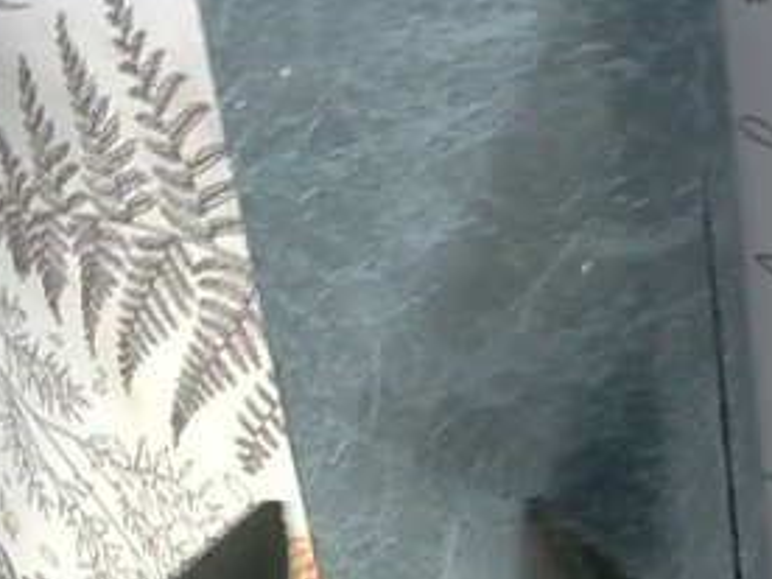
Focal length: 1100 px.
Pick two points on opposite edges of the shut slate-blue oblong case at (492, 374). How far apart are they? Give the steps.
Real size ~ 7.0 cm
Opposite edges: (285, 417), (738, 325)
Apparent size = sqrt((738 - 285)**2 + (417 - 325)**2) = 462 px
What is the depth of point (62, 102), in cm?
23.4
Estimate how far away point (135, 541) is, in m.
0.278
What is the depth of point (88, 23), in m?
0.221
